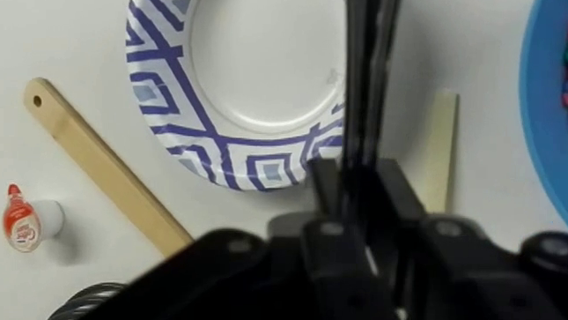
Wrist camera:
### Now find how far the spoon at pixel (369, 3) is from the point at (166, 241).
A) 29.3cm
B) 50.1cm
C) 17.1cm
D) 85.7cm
A)

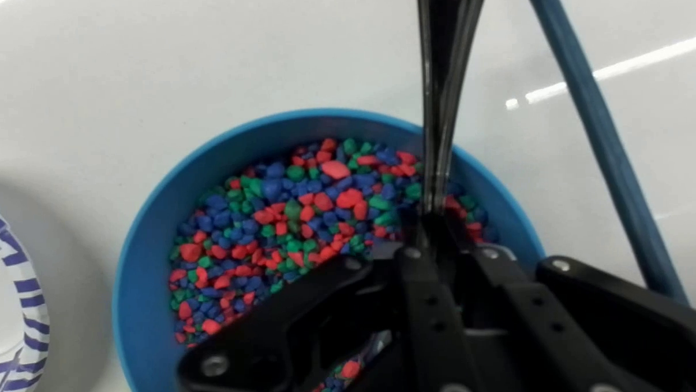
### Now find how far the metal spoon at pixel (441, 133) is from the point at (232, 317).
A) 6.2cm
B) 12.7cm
B)

